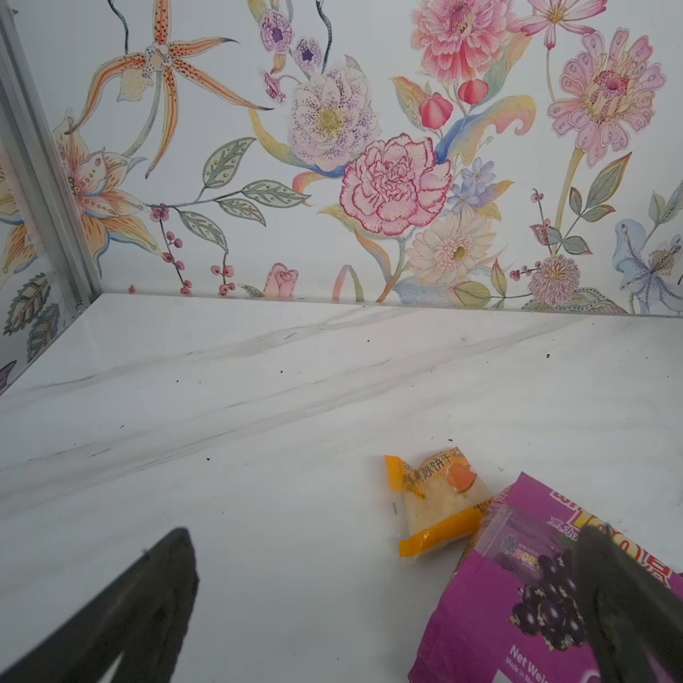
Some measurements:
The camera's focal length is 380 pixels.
What vertical offset, in the gripper frame, lies between the grape packet at <506, 627> and the gripper's approach axis (cm)? No need to be exact. Spell it out.
down thirteen centimetres
In this wrist-cam shot, is the grape packet at <506, 627> on the left or the right side of the fingers?
right
How much farther forward along the gripper's axis is the grape packet at <506, 627> than the fingertips (cm)? No need to be exact. Spell it out.
five centimetres
